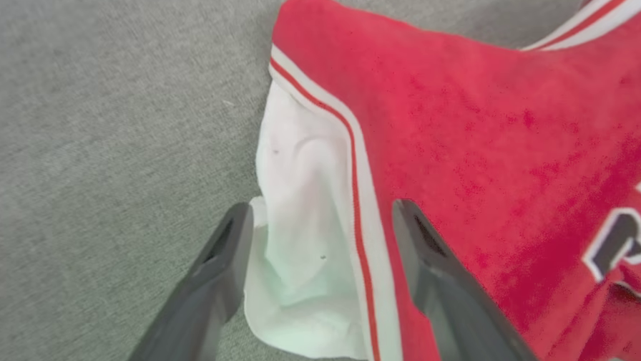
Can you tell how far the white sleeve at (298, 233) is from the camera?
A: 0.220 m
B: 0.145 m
B
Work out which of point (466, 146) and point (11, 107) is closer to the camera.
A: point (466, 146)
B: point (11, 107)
A
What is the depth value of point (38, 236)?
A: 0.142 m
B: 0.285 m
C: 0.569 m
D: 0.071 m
A
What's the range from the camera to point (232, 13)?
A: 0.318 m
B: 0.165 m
B
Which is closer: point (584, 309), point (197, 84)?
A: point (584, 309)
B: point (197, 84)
A
